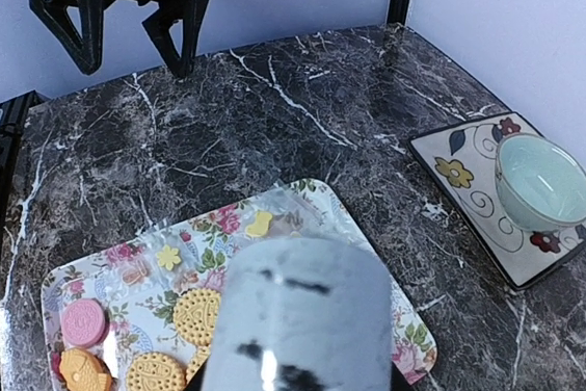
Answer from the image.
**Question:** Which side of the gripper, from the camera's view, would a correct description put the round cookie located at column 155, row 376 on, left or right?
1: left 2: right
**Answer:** 1: left

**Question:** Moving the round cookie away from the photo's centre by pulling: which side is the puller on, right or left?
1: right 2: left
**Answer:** 2: left

